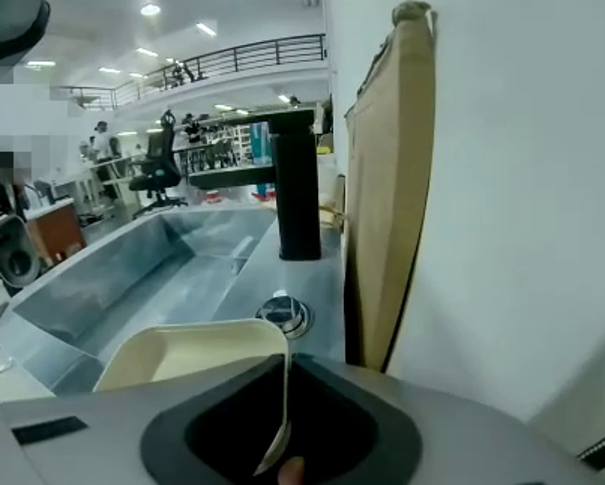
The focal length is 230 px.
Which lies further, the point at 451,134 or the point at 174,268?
the point at 174,268

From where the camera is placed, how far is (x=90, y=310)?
13.37 inches

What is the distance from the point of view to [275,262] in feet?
0.923

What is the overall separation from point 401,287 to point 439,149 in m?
0.080

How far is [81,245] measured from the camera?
59.70 inches

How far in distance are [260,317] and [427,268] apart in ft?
0.463

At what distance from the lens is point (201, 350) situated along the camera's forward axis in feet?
0.503

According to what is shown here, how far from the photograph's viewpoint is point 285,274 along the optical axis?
257mm

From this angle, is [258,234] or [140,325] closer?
[140,325]

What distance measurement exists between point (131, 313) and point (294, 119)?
0.465 metres

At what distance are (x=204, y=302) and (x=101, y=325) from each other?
0.729ft

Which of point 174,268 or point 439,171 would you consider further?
point 174,268

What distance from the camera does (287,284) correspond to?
238 millimetres

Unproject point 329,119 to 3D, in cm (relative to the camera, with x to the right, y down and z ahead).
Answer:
(59.5, -261.9, 441.4)

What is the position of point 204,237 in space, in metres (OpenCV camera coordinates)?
(-0.255, -0.011, 0.558)

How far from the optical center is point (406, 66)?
82 mm

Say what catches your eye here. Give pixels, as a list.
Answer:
- cream square plastic dish [188, 355]

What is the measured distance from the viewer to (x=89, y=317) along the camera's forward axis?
0.333m
